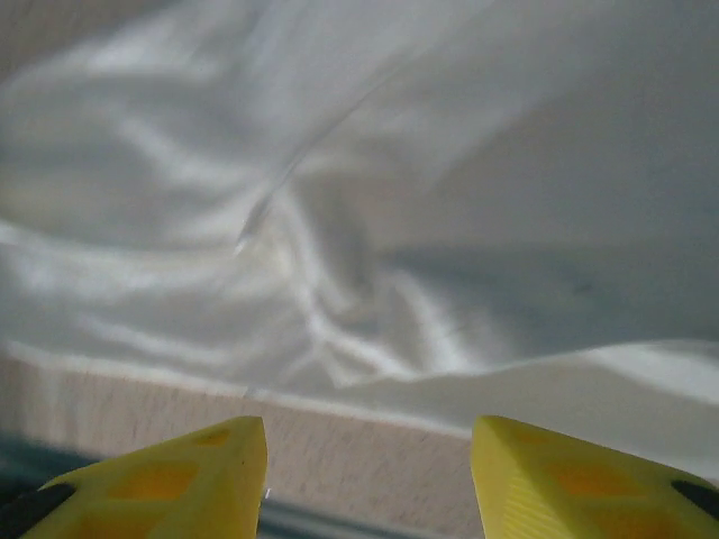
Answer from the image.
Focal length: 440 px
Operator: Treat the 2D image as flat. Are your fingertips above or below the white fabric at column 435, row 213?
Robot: In the 2D image, the fingertips are below the white fabric at column 435, row 213.
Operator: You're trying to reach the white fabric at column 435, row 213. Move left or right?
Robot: Right, no doubt.
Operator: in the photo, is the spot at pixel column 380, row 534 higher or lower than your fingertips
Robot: In the photo, the spot at pixel column 380, row 534 appears lower than the fingertips.
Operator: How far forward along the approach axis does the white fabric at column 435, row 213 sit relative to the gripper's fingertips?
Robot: It's 10.4 cm.
